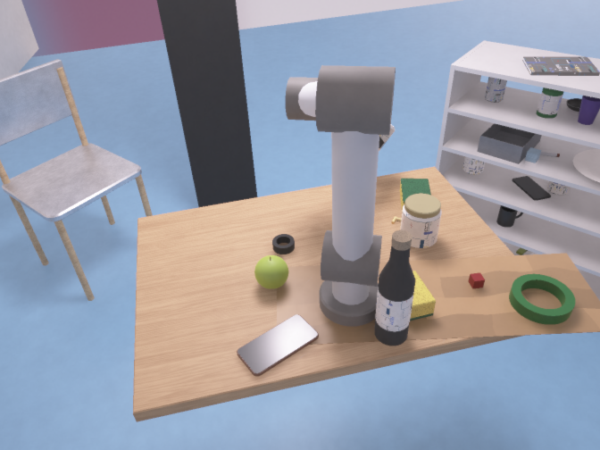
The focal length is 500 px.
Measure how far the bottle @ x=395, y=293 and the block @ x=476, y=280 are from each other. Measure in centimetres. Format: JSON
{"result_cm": 25.7}

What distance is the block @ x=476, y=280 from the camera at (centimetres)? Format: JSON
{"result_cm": 98.9}

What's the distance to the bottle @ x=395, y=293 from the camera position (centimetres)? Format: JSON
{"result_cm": 81.5}

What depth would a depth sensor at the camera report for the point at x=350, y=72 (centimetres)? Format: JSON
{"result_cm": 66.3}

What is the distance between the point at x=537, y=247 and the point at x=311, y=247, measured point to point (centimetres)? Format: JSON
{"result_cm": 126.0}

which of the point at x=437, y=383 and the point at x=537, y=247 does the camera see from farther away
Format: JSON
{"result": "point at x=537, y=247"}

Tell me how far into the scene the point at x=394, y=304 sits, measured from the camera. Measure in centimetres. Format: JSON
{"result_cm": 83.1}

